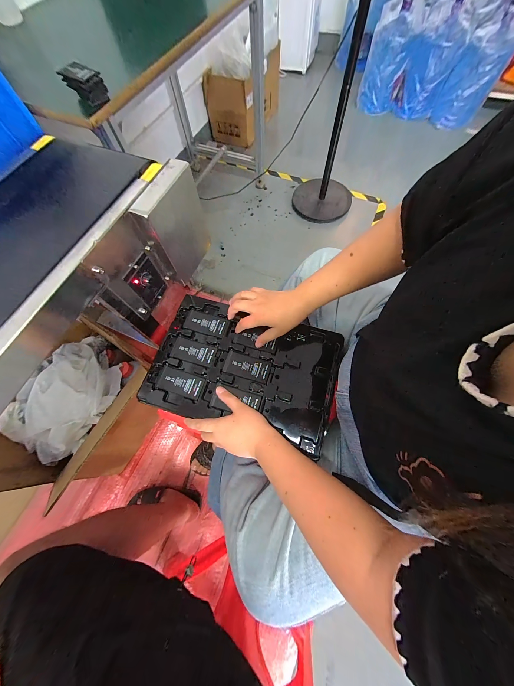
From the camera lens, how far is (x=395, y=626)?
16.0 cm

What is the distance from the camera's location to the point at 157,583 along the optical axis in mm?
387

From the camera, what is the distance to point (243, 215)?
137.6 cm

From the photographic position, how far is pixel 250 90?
136.4 centimetres

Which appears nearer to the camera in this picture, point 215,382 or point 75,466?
point 215,382

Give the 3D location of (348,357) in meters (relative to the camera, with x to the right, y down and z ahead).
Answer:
(0.152, 0.024, 0.382)

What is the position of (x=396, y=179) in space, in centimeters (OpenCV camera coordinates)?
(130.9, -152.4, 215.8)

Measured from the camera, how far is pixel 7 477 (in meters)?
0.537

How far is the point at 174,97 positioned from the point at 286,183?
729mm

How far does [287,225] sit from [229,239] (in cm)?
34.3

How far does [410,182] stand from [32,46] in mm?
2628

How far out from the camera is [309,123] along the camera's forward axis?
1.578 metres

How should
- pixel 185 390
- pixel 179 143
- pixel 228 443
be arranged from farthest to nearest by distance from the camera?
pixel 179 143 → pixel 185 390 → pixel 228 443

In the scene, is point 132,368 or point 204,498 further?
point 204,498

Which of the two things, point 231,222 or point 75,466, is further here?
point 231,222

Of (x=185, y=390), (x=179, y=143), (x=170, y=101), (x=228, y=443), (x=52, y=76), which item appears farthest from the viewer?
(x=179, y=143)

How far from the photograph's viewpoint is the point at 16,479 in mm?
548

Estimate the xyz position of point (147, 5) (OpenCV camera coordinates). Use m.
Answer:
(-0.403, -1.239, 0.847)

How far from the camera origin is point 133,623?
1.022 feet

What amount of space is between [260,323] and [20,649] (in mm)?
520

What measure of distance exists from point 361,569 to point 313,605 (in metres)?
0.233

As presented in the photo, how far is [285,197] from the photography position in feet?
4.654

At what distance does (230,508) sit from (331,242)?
1.320 meters
